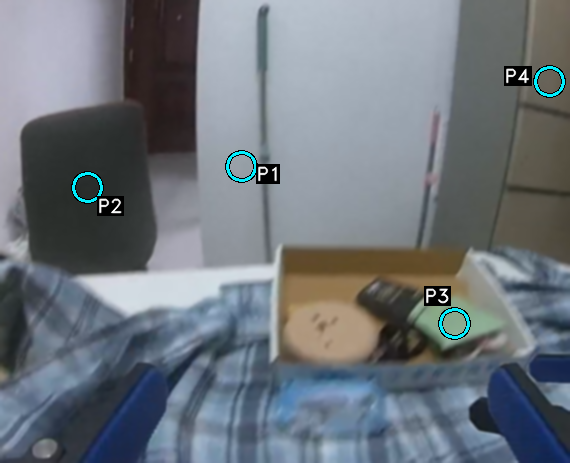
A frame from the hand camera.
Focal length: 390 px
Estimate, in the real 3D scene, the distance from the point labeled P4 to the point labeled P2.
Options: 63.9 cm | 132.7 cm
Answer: 132.7 cm
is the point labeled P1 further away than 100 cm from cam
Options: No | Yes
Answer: Yes
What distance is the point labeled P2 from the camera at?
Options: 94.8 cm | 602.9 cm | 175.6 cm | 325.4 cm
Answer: 94.8 cm
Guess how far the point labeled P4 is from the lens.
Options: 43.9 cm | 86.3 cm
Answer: 86.3 cm
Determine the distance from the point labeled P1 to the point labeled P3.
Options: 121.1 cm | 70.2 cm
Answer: 121.1 cm
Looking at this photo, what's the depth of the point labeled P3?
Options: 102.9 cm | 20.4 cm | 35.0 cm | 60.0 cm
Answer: 35.0 cm
